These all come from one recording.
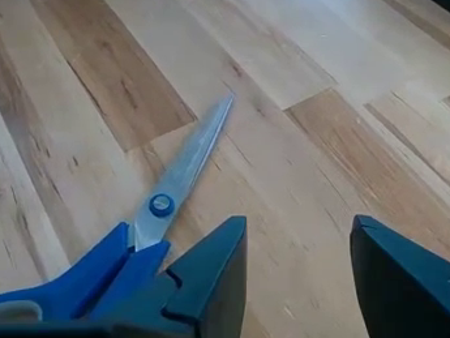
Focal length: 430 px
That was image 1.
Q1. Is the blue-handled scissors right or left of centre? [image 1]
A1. left

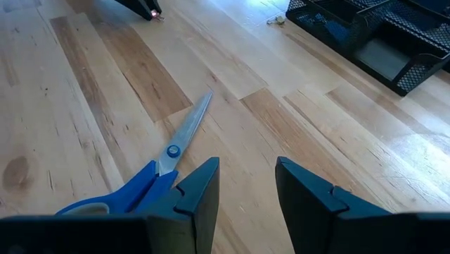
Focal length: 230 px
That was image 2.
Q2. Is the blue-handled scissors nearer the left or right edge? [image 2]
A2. left

